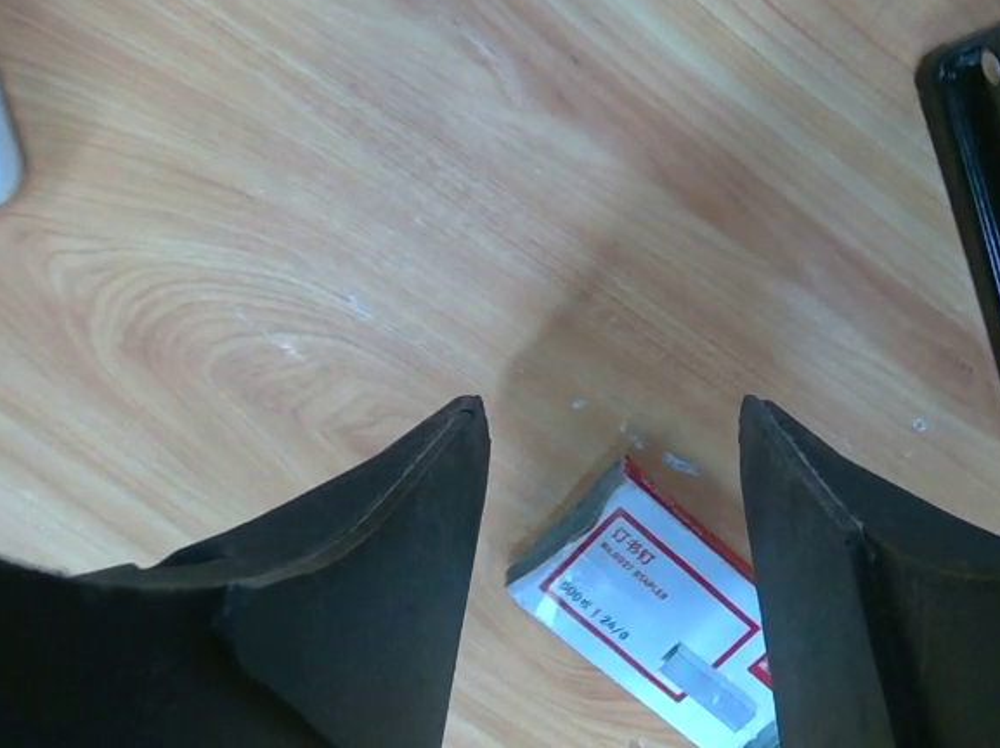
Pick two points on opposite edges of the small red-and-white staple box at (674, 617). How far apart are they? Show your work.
Actual size ≈ 4.0 cm
Endpoints: (614, 680), (736, 554)
Size in the image = √((736 - 614)² + (680 - 554)²) = 175 px
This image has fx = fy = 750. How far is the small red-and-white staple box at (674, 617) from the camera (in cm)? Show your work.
Depth = focal length · actual size / size in the image = 750 · 4.0 / 175 = 17.1 cm
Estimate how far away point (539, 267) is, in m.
0.16
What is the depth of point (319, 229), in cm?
15.8
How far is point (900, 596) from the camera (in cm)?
6.2
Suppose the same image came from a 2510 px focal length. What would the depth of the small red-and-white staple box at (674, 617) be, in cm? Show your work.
Depth = focal length · actual size / size in the image = 2510 · 4.0 / 175 = 57.4 cm
